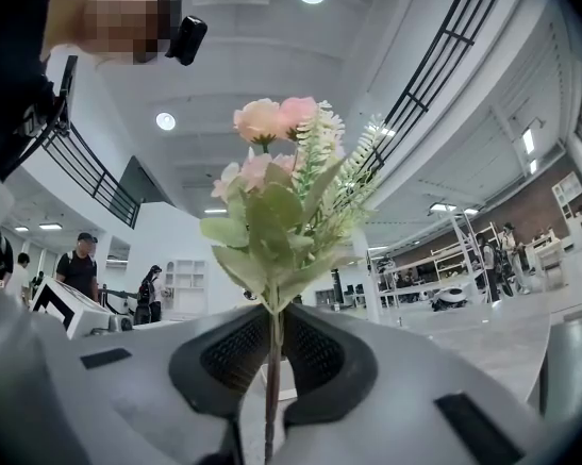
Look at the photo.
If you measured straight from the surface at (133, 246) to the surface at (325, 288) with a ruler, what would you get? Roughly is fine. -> 21 feet
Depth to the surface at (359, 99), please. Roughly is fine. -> 10 feet
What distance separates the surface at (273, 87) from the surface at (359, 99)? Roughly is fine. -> 7 feet
